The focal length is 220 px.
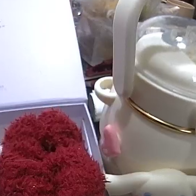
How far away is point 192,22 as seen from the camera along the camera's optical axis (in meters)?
0.125

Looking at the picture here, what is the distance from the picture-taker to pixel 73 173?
7.5cm

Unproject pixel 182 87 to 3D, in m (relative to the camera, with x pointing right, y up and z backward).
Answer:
(0.044, 0.007, -0.109)

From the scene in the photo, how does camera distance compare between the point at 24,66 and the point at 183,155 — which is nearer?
the point at 183,155

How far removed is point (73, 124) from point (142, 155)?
0.053 m

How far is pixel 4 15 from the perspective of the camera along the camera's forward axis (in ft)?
0.882

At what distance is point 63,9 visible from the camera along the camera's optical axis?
284 millimetres

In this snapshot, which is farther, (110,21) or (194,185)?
(110,21)

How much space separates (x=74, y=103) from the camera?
22.4 cm

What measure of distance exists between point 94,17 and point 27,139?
0.947ft

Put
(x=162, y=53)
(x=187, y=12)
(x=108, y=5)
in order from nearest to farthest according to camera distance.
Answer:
(x=162, y=53)
(x=108, y=5)
(x=187, y=12)

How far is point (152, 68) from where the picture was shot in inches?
4.57

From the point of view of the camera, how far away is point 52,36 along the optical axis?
25.8cm

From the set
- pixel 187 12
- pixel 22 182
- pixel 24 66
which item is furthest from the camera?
pixel 187 12

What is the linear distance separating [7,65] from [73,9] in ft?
0.475

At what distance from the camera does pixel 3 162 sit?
7.9cm

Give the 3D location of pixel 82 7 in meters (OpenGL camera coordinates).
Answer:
(-0.018, 0.139, -0.317)

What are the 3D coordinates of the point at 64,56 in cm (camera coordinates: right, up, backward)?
(-3.7, 4.8, -24.6)

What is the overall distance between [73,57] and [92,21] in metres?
0.124

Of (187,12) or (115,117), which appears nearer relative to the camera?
(115,117)

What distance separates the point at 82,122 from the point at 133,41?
141mm

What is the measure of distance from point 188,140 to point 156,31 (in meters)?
0.065

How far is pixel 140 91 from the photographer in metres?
0.122
